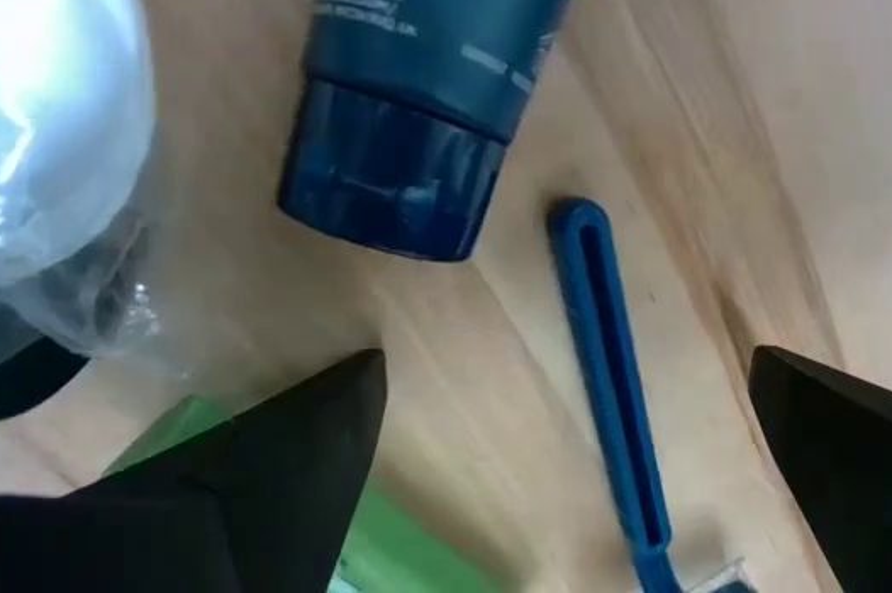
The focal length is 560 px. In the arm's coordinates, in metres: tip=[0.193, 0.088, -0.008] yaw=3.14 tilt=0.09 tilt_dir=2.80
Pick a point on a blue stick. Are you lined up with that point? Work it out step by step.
Blue stick: at (607, 390)
Spot straight below the gripper: (577, 366)
Gap right in the picture ≈ 0.007 m
Gap up in the picture ≈ -0.005 m
Picture right, in the arm's axes = (cos(yaw), sin(yaw)) = (cos(3.14), sin(3.14)) = (-1.000, 0.002)
Picture up, in the arm's axes = (-sin(yaw), cos(yaw)) = (-0.002, -1.000)
Move = gap right · picture right + gap up · picture up = 0.007 · (-1.000, 0.002) + (-0.005) · (-0.002, -1.000) = (-0.007, 0.005) m
Goal = tip + move = (0.193, 0.088) + (-0.007, 0.005) = (0.186, 0.093) m
Length of the move = √((-0.007)² + 0.005²) = 0.009 m
Lined up (within 0.02 m)? 0.009 < 0.02, so yes
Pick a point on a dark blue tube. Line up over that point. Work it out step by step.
Dark blue tube: at (419, 100)
Spot straight below the gripper: (577, 366)
Gap right in the picture ≈ -0.025 m
Gap up in the picture ≈ 0.054 m
Picture right, in the arm's axes = (cos(yaw), sin(yaw)) = (cos(3.14), sin(3.14)) = (-1.000, 0.002)
Picture up, in the arm's axes = (-sin(yaw), cos(yaw)) = (-0.002, -1.000)
Move = gap right · picture right + gap up · picture up = -0.025 · (-1.000, 0.002) + 0.054 · (-0.002, -1.000) = (0.025, -0.054) m
Goal = tip + move = (0.193, 0.088) + (0.025, -0.054) = (0.218, 0.034) m
Length of the move = √(0.025² + (-0.054)²) = 0.060 m
Lined up before moving (within 0.02 m)? 0.060 ≥ 0.02, so no
